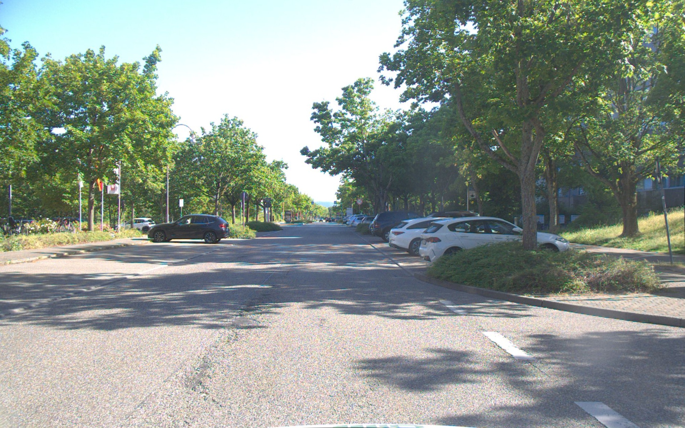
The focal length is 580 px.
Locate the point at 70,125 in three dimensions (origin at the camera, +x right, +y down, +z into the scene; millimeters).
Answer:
(-12798, -3722, 26537)

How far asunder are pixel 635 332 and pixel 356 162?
1775 inches

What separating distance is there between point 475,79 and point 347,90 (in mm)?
35682

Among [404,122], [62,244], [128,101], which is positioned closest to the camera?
[62,244]

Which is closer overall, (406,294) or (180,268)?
(406,294)

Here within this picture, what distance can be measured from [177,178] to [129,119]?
35.5 meters

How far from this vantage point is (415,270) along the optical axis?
17.0 m

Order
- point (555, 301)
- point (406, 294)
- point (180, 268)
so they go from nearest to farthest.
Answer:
point (555, 301) → point (406, 294) → point (180, 268)

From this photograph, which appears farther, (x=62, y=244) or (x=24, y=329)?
(x=62, y=244)

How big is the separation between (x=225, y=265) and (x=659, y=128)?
53.5ft

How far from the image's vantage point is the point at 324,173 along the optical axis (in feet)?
170

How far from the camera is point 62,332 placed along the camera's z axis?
7.79 meters

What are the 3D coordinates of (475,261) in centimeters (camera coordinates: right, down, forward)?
(297, 113, 1348)

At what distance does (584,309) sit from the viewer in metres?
9.86

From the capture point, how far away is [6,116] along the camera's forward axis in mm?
19738

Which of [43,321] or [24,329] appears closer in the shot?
[24,329]

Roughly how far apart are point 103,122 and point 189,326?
21889mm

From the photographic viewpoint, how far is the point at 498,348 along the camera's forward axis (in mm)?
6957

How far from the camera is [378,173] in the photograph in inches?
2071

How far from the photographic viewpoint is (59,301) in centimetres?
1080

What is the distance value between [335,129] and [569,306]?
131 ft

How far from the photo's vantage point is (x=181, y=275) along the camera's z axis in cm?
1549

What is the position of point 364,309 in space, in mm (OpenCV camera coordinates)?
(272, 1593, 9780)
